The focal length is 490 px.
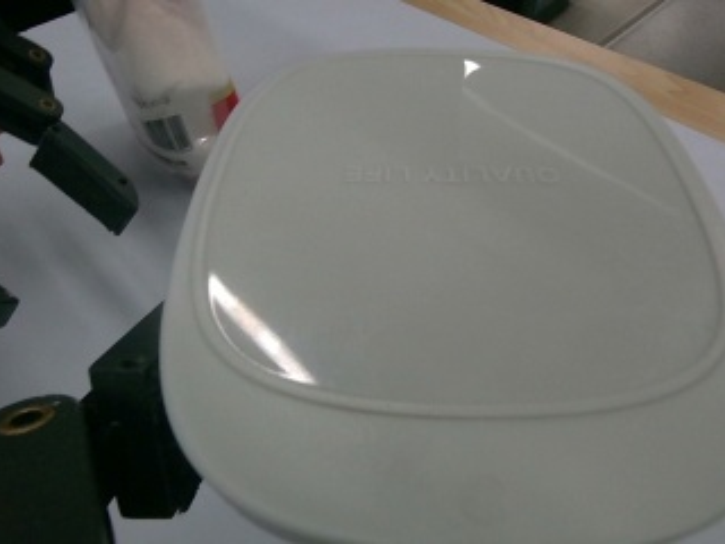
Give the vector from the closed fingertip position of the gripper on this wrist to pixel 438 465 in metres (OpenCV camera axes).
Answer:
(-0.008, 0.015, -0.053)

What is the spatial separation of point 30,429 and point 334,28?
1.353 feet

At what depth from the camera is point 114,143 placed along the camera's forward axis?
33.9 cm

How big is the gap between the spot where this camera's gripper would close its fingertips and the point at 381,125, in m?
0.042

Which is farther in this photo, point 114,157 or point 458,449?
point 114,157

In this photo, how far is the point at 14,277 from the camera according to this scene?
0.901 ft

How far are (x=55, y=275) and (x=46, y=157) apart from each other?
0.359 feet

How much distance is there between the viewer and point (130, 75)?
0.244 meters

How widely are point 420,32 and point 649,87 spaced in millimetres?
186

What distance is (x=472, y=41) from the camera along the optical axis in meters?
0.385

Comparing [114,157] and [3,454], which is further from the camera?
[114,157]

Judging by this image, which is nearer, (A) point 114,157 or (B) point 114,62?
(B) point 114,62

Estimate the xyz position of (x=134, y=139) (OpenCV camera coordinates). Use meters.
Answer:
(-0.152, -0.089, 0.339)

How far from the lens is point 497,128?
0.302ft

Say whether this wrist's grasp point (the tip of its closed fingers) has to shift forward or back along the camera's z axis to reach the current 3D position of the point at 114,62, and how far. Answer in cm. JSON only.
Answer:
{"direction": "forward", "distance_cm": 13.6}

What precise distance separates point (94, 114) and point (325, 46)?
0.178 metres

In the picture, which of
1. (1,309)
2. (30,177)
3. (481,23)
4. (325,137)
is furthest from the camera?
(481,23)

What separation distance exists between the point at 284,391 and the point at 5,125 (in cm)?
18.3

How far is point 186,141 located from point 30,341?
0.408ft

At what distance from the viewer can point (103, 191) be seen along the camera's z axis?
0.612 feet

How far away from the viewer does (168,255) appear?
0.274m

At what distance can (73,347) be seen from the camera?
9.61 inches

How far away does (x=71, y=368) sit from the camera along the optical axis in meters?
0.237

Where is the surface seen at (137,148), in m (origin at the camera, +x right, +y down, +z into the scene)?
(-0.148, -0.081, 0.334)

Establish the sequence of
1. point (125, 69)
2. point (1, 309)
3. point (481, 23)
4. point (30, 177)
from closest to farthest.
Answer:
point (1, 309) < point (125, 69) < point (30, 177) < point (481, 23)

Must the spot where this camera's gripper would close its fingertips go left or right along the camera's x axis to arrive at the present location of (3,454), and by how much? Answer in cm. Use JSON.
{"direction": "left", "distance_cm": 6.2}

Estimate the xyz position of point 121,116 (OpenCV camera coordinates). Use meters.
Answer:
(-0.169, -0.109, 0.358)
